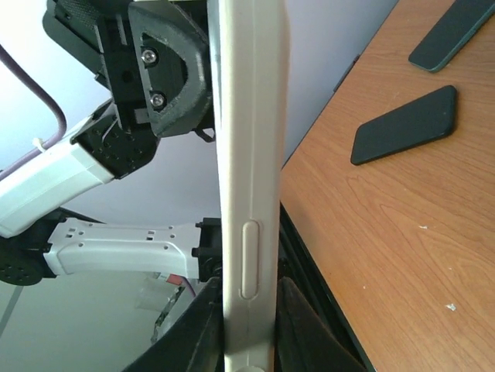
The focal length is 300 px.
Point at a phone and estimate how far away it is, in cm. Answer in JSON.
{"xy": [421, 122], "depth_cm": 36.0}
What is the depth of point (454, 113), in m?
0.332
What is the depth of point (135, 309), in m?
0.841
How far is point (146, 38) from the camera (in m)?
0.146
